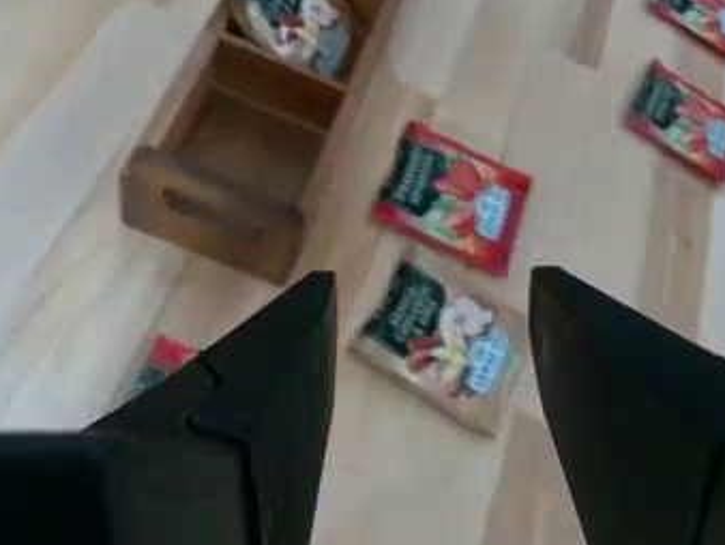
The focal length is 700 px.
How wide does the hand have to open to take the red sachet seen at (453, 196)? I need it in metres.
0.071 m
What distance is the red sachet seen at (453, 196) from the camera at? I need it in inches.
14.2 in
